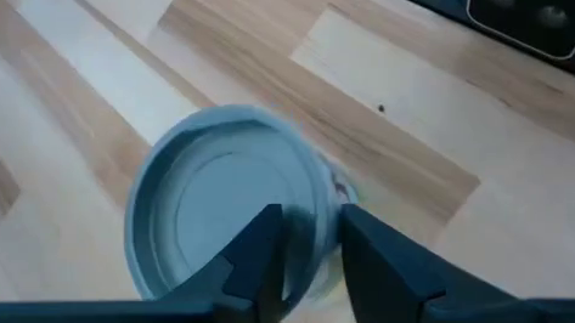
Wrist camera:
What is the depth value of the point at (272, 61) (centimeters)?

It's about 20.7 cm away.

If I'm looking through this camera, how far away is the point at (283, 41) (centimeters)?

I'd say 20.7 cm.

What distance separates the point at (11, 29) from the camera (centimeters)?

The point at (11, 29) sits about 31.2 cm away.

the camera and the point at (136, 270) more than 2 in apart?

yes

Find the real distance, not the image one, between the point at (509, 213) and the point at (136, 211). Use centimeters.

About 13.3 cm apart.

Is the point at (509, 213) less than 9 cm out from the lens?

no

